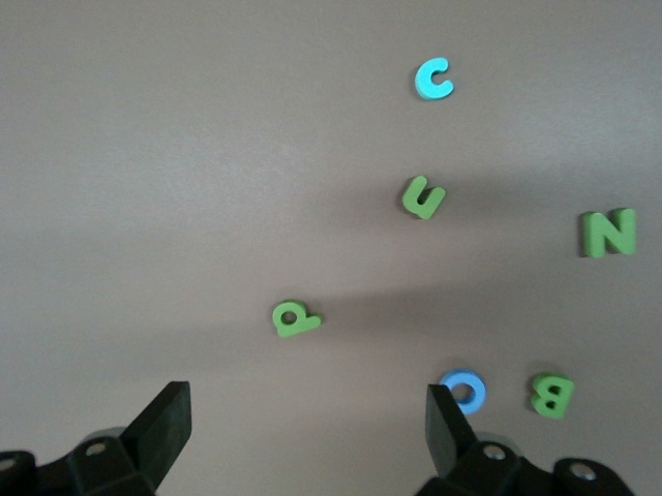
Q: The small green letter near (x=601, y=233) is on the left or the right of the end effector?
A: Right
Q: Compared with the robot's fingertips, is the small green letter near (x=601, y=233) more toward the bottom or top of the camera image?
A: Top
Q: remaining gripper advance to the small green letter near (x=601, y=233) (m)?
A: About 0.113 m
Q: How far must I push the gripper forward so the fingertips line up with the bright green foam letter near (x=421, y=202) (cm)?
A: About 12.4 cm
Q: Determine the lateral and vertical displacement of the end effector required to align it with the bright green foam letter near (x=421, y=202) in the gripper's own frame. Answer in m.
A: 0.071 m right, then 0.087 m up
